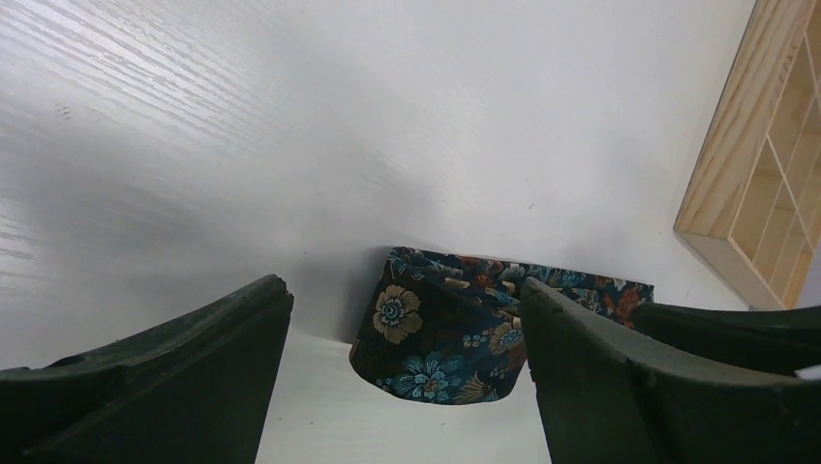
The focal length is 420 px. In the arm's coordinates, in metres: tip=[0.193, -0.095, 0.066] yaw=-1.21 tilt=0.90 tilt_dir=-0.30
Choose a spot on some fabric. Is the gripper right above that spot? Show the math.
Fabric: at (437, 350)
Where the gripper would land: (328, 249)
Offset right in the picture ≈ 0.024 m
Offset up in the picture ≈ -0.037 m
Picture right, in the arm's axes = (cos(yaw), sin(yaw)) = (cos(-1.21), sin(-1.21)) = (0.353, -0.936)
Picture up, in the arm's axes = (-sin(yaw), cos(yaw)) = (0.936, 0.353)
Move = offset right × picture right + offset up × picture up = 0.024 × (0.353, -0.936) + (-0.037) × (0.936, 0.353) = (-0.026, -0.036) m
Target = tip + move = (0.193, -0.095) + (-0.026, -0.036) = (0.167, -0.131) m
Length of the move = √((-0.026)² + (-0.036)²) = 0.044 m
Lined up (within 0.02 m)? 0.044 ≥ 0.02, so no
